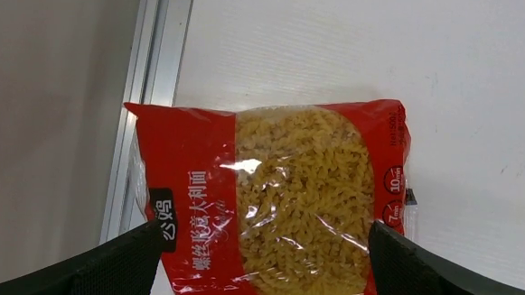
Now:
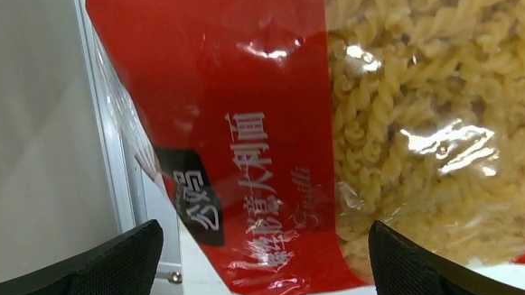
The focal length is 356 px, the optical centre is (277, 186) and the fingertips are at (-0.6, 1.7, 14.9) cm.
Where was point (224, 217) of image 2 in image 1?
[178, 230]
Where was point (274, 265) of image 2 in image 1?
[202, 268]
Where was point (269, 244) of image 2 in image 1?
[200, 251]
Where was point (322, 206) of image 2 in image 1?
[230, 225]
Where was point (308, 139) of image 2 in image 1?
[225, 185]
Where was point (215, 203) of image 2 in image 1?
[174, 221]
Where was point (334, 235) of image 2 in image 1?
[237, 249]
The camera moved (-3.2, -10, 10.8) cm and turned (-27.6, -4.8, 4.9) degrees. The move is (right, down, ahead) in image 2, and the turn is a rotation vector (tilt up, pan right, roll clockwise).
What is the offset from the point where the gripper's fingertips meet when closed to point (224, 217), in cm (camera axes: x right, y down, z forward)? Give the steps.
Match in image 1: (178, 230)
Lens distortion: small
Corrected for the turn = (178, 230) rotated by (27.6, 4.8, -4.9) degrees = (202, 61)
Disparity in y = 61 - 217 = -156 px
Pixels from centre = 61 - 186 = -125 px
Depth = (focal length × move down - pixels from centre × move ahead) / disparity = (356 × (-10) - (-125) × 10.8) / (-156) = (-3560 - (-1350)) / (-156) = -2210 / (-156) = 14.2 cm
Right of the camera = (x - centre x) × depth / focal length = (224 - 277) × 14.2 / 356 = -2.1 cm
Down from the camera = (y - centre y) × depth / focal length = (217 - 186) × 14.2 / 356 = 1.2 cm
From the fingertips = (right, down, depth) - fingertips = (-2.1, 1.2, 14.2) - (-0.6, 1.7, 14.9) = (-1.5, -0.5, -0.7) cm
Would the fingertips close on that exact spot? yes
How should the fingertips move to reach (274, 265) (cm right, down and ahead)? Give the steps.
Match in image 1: (202, 268)
Lens distortion: small
Corrected for the turn = (202, 268) rotated by (27.6, 4.8, -4.9) degrees = (233, 98)
Disparity in y = 98 - 265 = -167 px
Pixels from centre = 98 - 186 = -88 px
Depth = (focal length × move down - pixels from centre × move ahead) / disparity = (356 × (-10) - (-88) × 10.8) / (-167) = (-3560 - (-950.4)) / (-167) = -2609.6 / (-167) = 15.6 cm
Right of the camera = (x - centre x) × depth / focal length = (274 - 277) × 15.6 / 356 = -0.1 cm
Down from the camera = (y - centre y) × depth / focal length = (265 - 186) × 15.6 / 356 = 3.5 cm
From the fingertips = (right, down, depth) - fingertips = (-0.1, 3.5, 15.6) - (-0.6, 1.7, 14.9) = (0.5, 1.8, 0.7) cm
Would the fingertips close on that exact spot? maybe
